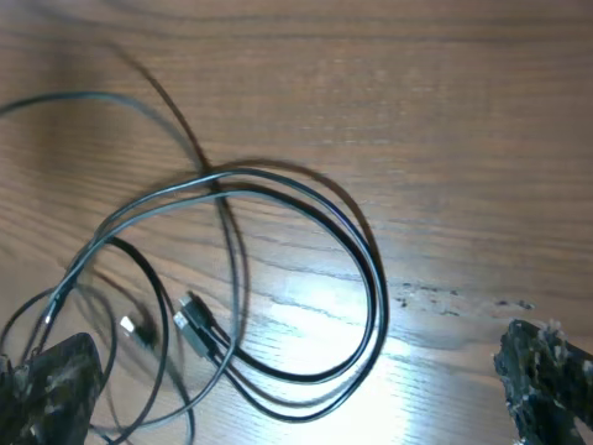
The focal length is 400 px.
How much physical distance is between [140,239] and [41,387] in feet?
0.866

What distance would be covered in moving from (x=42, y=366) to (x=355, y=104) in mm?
211

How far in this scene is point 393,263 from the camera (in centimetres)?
24.9

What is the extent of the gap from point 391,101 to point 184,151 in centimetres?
15.2

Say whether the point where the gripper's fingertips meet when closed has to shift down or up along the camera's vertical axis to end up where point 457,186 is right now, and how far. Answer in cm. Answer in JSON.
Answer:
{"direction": "up", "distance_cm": 5.5}

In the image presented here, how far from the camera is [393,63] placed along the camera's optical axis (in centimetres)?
23.1

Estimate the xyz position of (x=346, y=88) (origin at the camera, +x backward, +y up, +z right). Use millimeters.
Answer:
(-243, 81, 30)

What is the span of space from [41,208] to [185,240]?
0.167m

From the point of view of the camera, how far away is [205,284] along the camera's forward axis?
30.6 cm

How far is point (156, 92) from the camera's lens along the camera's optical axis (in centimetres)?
29.6

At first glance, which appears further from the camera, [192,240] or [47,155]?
[47,155]

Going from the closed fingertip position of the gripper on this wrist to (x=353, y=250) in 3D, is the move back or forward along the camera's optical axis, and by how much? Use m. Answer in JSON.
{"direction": "forward", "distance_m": 0.162}

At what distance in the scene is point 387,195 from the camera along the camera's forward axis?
0.244 metres

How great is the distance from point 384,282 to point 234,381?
0.481 ft

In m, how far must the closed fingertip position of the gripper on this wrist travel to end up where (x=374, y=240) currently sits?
0.166

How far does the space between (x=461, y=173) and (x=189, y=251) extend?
19.9cm

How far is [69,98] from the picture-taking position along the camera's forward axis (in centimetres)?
33.2

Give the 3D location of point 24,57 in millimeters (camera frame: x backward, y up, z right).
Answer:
(-345, 146, -241)

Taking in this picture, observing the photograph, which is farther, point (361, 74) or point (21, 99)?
point (21, 99)

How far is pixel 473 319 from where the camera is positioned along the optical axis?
0.235 metres

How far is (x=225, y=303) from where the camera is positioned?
30.2cm

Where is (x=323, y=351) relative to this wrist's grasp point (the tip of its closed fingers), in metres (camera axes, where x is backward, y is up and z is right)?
(-0.182, -0.054, 0.020)

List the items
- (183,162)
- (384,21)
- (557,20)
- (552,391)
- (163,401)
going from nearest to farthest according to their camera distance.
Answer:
(552,391)
(557,20)
(384,21)
(183,162)
(163,401)

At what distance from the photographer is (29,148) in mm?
360

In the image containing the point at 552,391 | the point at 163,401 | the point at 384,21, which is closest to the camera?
the point at 552,391

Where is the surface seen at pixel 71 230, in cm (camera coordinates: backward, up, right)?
(-35.5, -0.7, -20.3)

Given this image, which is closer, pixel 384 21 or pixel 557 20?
pixel 557 20
